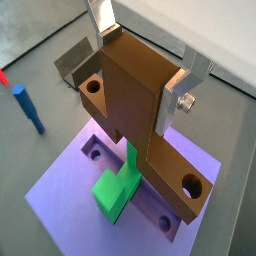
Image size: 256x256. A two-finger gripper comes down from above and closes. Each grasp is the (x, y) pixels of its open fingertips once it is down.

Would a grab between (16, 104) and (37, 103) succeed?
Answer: Yes

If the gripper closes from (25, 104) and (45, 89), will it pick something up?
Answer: No

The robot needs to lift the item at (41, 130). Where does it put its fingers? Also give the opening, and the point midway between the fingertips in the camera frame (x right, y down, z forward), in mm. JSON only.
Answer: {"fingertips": [[15, 112], [36, 96]], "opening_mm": 43, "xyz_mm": [-197, -37, 311]}

